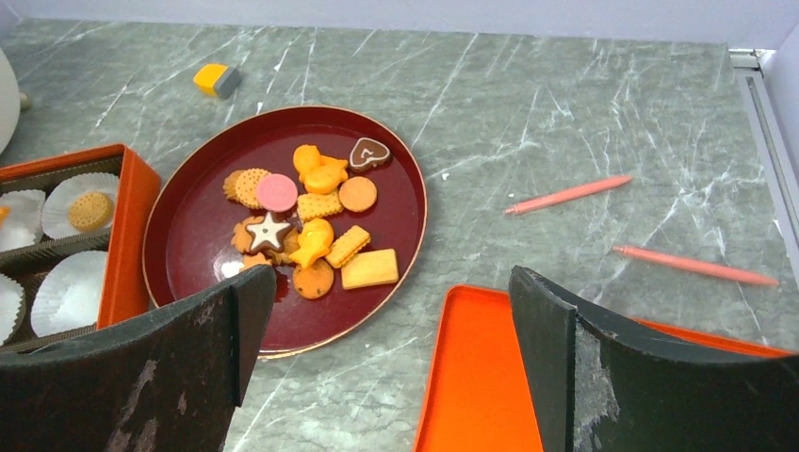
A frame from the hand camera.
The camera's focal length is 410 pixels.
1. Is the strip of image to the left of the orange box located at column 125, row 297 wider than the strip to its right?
no
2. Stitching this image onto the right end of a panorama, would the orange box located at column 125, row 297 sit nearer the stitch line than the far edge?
yes
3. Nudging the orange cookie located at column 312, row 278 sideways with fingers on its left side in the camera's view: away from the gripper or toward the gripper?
toward the gripper
